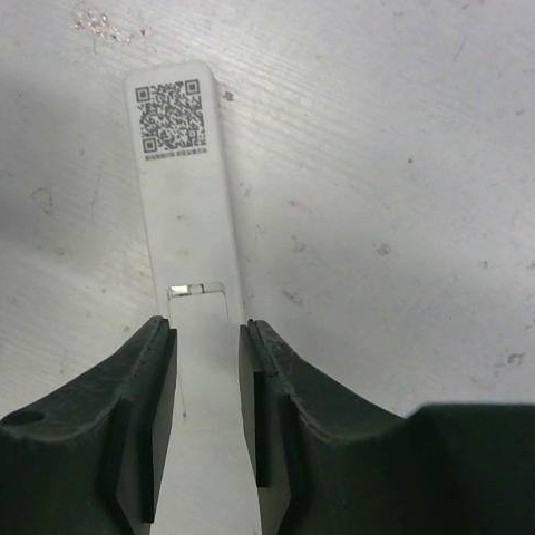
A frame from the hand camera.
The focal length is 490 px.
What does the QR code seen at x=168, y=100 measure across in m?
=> 0.025 m
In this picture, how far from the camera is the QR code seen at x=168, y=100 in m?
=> 0.188 m
